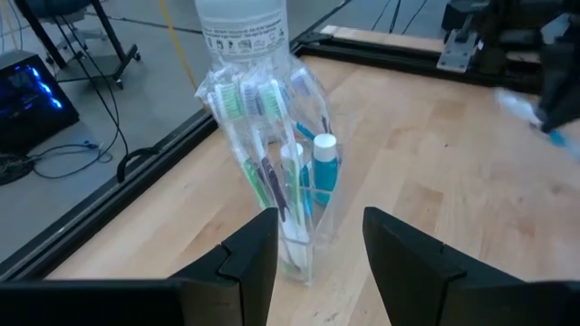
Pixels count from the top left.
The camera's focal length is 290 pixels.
> Determine the physical width of the small blue toothpaste tube near (324, 167).
Maybe 2.7 centimeters.
